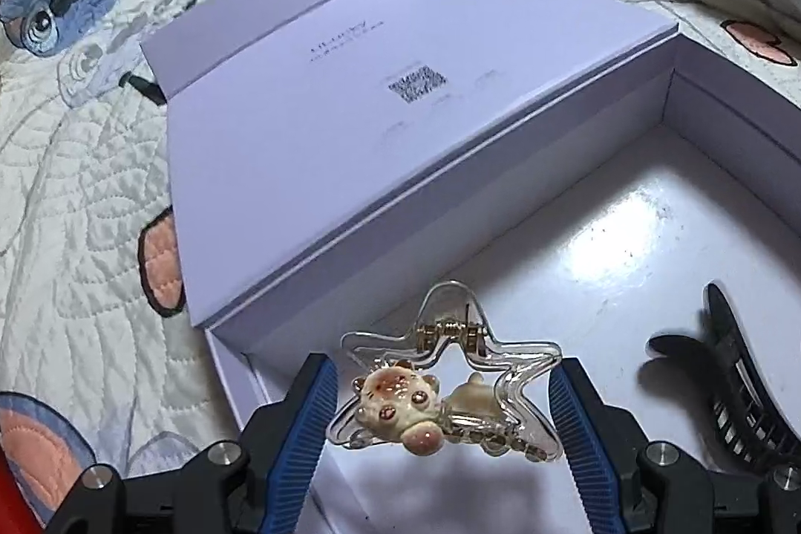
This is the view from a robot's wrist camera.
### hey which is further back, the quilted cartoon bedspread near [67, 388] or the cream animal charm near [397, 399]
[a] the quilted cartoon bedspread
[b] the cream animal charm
a

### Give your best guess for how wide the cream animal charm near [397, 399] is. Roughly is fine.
2 cm

